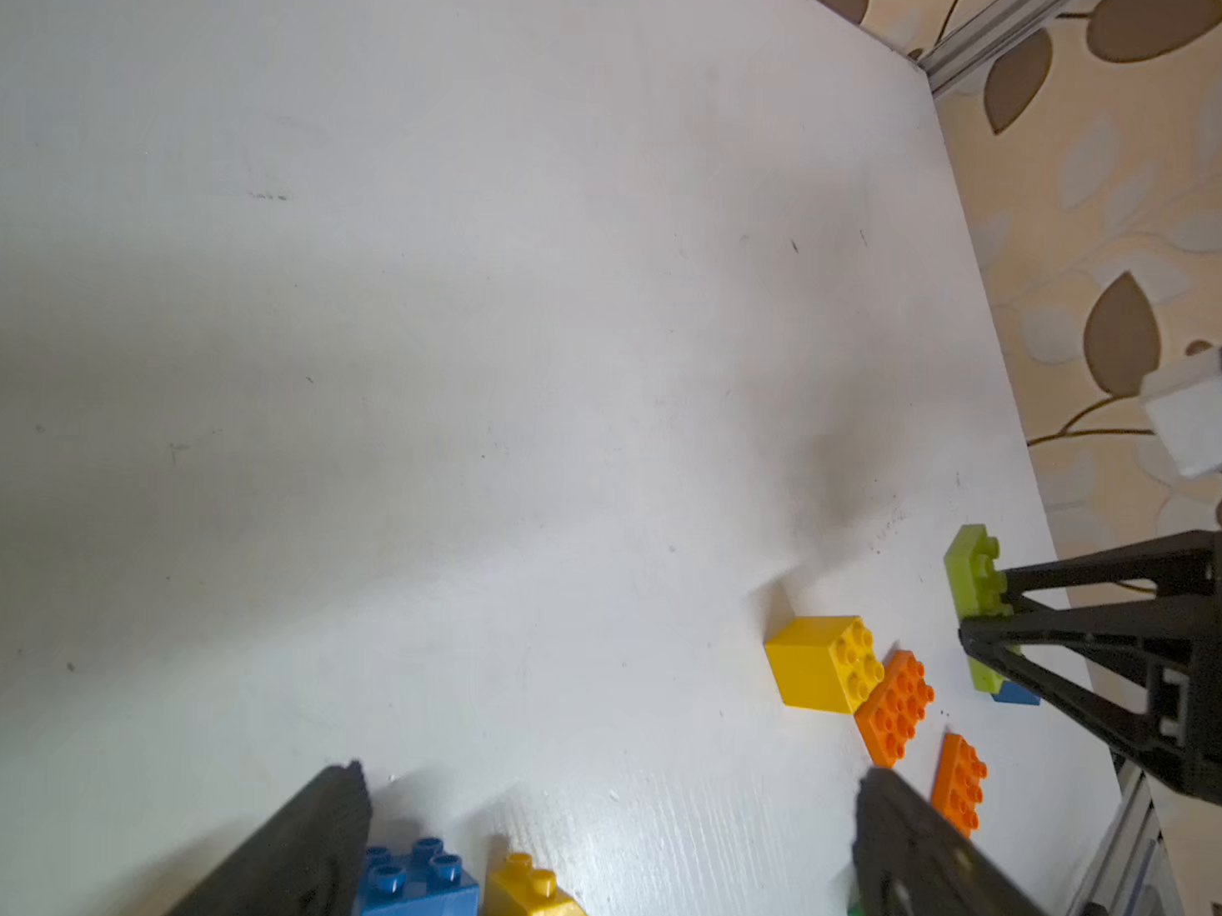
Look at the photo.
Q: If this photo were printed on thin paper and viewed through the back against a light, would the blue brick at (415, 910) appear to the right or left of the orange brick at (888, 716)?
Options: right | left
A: right
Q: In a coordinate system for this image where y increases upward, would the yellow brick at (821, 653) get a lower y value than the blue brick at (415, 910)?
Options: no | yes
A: no
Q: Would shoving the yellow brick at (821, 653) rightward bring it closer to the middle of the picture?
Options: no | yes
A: no
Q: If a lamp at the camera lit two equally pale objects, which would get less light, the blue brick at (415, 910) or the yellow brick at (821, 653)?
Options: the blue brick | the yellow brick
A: the yellow brick
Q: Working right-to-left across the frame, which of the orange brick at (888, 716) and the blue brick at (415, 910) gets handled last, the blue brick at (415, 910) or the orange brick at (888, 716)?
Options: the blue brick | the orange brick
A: the blue brick
